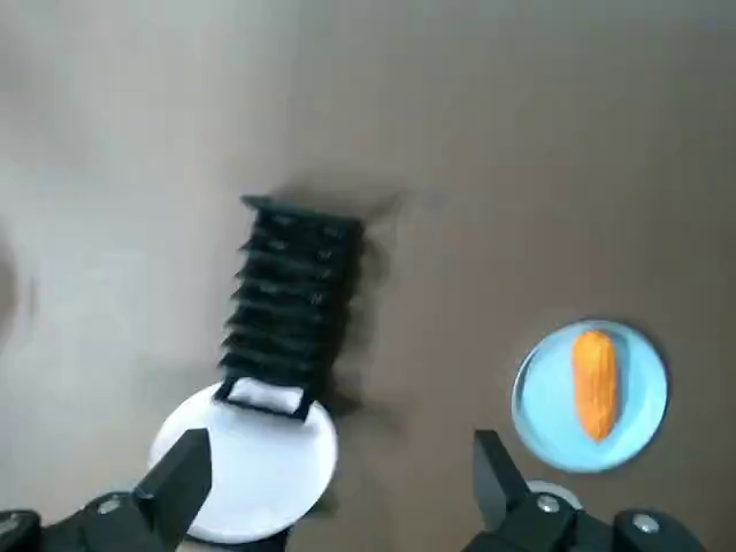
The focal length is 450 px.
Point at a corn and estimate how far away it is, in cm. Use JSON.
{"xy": [593, 382], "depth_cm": 51.7}
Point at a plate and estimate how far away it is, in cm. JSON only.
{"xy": [541, 403], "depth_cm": 54.6}
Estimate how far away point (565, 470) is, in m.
0.561
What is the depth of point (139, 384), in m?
0.548
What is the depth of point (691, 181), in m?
0.509
